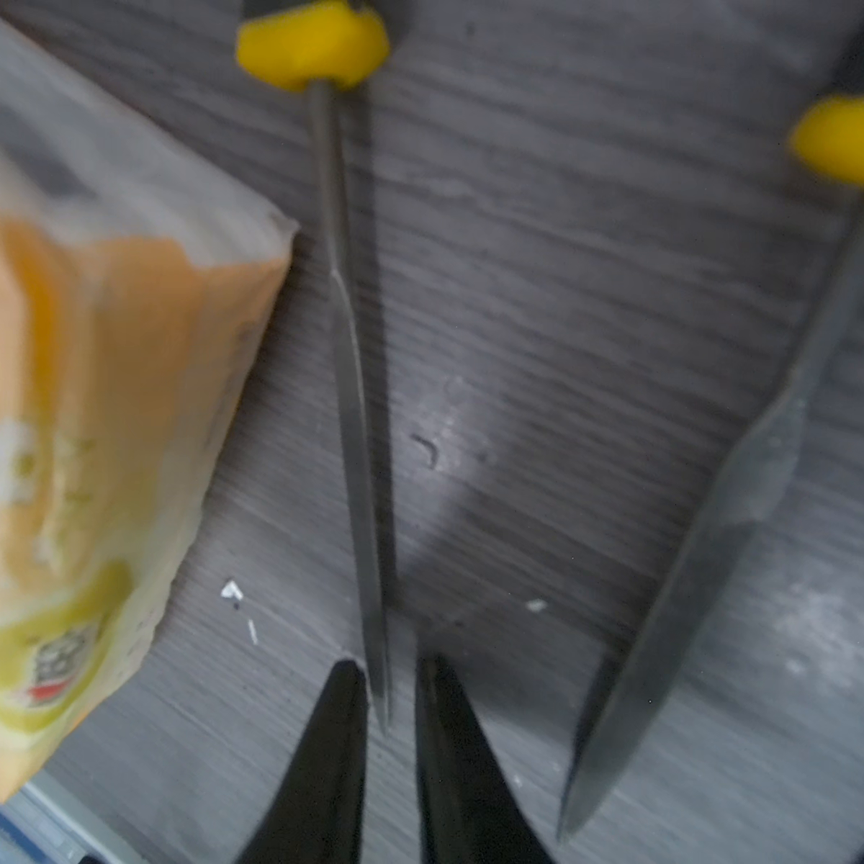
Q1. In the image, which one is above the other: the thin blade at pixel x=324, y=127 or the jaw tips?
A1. the thin blade at pixel x=324, y=127

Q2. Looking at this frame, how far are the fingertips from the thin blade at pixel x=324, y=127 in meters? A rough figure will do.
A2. 0.09 m

